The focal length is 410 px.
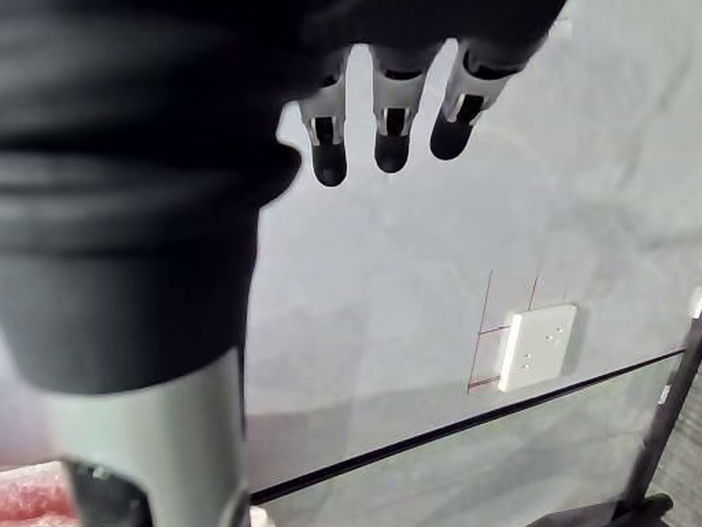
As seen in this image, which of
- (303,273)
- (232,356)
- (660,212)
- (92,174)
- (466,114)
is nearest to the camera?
(92,174)

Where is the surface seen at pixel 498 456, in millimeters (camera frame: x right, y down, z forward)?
(186, 244, 536)

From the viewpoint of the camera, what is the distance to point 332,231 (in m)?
0.31

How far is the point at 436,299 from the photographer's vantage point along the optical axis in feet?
1.28

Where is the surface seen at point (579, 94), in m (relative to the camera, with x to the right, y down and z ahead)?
(0.217, -0.162, 0.404)

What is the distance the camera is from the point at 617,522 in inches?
27.98

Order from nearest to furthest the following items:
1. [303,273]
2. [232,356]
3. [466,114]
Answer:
[232,356], [466,114], [303,273]

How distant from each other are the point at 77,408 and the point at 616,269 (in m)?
0.60

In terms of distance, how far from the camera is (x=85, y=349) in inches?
2.11

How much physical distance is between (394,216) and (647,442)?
0.71 metres

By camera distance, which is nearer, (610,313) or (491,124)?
(491,124)

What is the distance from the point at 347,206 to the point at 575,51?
26.5 centimetres

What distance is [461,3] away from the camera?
0.211 ft

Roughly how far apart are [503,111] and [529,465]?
0.48m

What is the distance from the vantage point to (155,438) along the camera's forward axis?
6.0 cm

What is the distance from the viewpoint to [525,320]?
1.548 feet

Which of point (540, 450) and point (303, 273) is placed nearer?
point (303, 273)

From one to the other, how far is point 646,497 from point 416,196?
77.2 cm

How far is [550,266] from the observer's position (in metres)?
0.47

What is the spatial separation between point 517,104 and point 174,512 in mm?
396

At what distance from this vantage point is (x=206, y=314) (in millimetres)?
60

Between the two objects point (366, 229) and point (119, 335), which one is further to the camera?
point (366, 229)

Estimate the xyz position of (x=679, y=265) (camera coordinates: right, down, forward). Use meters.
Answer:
(0.463, 0.003, 0.604)
